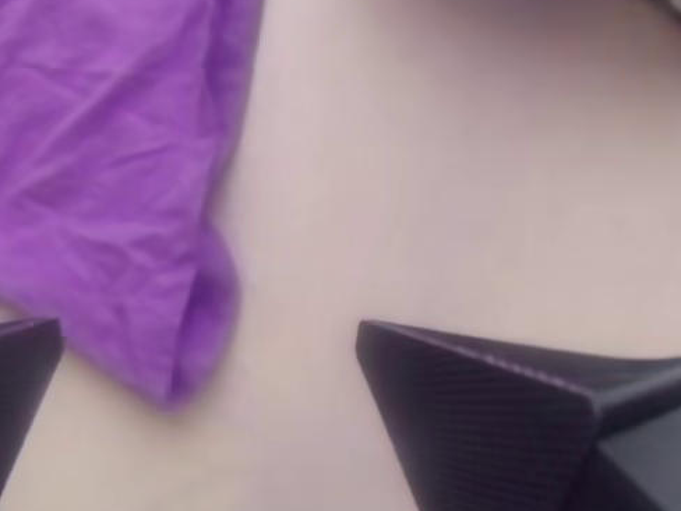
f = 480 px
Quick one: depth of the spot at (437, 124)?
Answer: 22.1 centimetres.
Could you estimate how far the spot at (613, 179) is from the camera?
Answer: 21.6 centimetres.
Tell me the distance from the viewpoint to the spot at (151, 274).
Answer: 21.0 centimetres.
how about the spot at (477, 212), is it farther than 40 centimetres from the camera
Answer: No.
